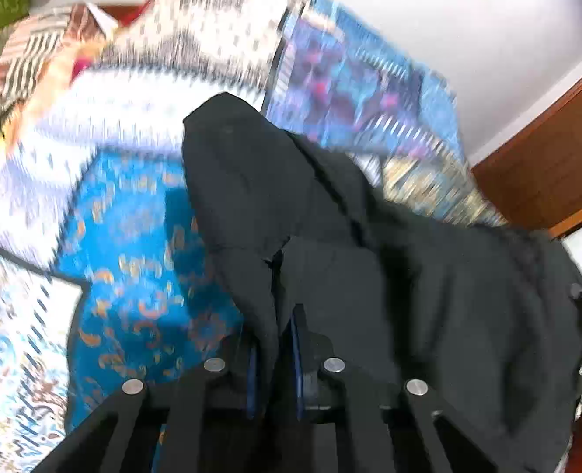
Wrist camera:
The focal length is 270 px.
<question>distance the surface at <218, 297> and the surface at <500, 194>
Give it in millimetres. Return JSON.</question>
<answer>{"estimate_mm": 2259}</answer>
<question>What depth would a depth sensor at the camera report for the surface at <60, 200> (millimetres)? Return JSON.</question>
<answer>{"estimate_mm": 148}</answer>
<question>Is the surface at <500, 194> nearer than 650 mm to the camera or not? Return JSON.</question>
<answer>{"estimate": false}</answer>
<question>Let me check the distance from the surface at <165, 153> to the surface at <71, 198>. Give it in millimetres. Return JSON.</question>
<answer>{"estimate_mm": 89}</answer>
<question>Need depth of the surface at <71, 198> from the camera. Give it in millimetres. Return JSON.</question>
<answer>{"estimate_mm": 153}</answer>
